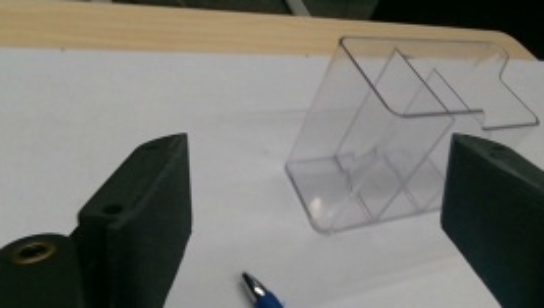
**Relative to the camera, is pixel (534, 288) nearer than pixel (347, 66)?**
yes

**What's the straight distance from pixel (347, 66) over to pixel (534, 288)? Round it.**
16 cm

**Please compare pixel (471, 131) and pixel (312, 5) and say which is nearer to the camera.**
pixel (471, 131)

